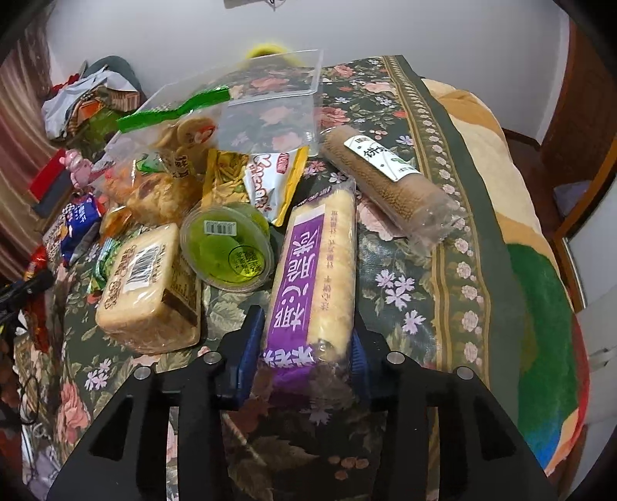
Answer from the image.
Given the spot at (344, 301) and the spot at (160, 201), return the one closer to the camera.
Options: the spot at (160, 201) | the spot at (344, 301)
the spot at (344, 301)
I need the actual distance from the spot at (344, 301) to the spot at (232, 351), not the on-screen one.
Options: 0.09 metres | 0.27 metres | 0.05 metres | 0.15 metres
0.05 metres
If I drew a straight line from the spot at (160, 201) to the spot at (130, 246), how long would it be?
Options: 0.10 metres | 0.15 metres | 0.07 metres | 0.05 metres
0.05 metres
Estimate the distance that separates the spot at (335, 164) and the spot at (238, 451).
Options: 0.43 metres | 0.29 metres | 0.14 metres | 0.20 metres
0.20 metres
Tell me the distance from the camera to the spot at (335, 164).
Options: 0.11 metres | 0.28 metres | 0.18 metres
0.18 metres
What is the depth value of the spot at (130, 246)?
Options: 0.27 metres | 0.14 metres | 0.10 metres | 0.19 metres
0.14 metres
